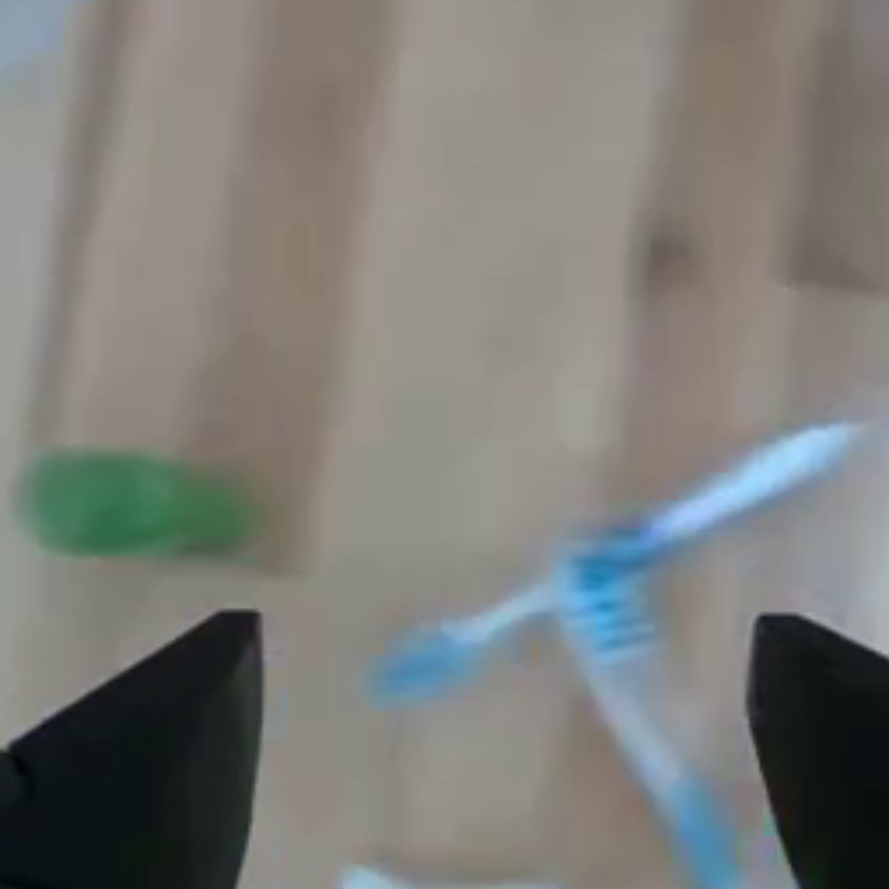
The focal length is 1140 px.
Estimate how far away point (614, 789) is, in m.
0.338
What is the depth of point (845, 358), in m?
0.343
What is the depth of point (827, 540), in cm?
33.8
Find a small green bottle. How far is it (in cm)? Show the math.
Position in the image: (106, 498)
Opposite edges: (134, 453), (134, 554)
Span in pixels = 554 - 453 = 101 px
Actual span ≈ 2.6 cm
Depth = focal length × actual span / span in pixels = 1140 × 2.6 / 101 = 29.3 cm
